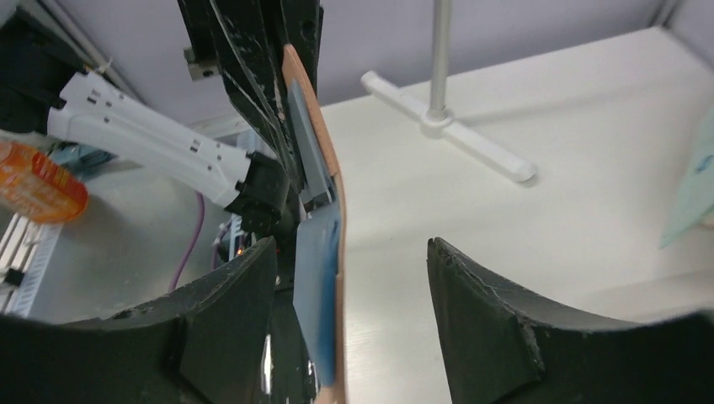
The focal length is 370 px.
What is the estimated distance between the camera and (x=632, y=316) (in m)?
0.419

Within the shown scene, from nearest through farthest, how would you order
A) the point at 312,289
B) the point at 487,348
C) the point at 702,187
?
1. the point at 487,348
2. the point at 312,289
3. the point at 702,187

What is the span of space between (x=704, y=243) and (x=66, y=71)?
750 millimetres

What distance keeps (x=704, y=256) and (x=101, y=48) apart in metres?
0.935

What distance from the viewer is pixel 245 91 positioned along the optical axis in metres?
0.203

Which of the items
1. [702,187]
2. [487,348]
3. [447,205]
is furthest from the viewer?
[447,205]

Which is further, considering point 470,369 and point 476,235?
point 476,235

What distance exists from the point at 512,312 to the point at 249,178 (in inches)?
16.11

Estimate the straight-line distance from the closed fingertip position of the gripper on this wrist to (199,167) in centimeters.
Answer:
32.6

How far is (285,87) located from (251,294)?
0.108m

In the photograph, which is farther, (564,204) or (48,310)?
(48,310)

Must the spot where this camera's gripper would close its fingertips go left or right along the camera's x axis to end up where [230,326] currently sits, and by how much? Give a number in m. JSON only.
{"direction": "left", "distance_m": 0.030}

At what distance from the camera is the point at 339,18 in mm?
626

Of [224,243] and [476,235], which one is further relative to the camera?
[224,243]

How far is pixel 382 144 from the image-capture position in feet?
2.092

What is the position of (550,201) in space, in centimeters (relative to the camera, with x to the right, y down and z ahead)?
(27.9, -0.2, 51.9)

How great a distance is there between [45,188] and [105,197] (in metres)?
0.098

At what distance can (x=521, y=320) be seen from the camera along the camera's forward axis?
0.068 metres

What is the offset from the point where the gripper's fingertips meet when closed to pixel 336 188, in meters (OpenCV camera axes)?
(-0.007, -0.023, 0.009)

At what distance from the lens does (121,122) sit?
14.86 inches

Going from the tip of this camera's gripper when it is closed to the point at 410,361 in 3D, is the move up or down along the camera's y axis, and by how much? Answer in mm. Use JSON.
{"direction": "down", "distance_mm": 174}

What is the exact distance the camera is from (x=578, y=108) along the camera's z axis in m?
0.602

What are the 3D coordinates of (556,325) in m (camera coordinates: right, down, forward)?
(0.034, 0.021, 0.062)

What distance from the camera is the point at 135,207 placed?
2.175 ft

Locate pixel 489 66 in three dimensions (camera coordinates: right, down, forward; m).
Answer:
(0.275, -0.281, 0.740)

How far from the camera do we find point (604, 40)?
682mm

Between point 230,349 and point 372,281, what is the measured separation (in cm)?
42.0
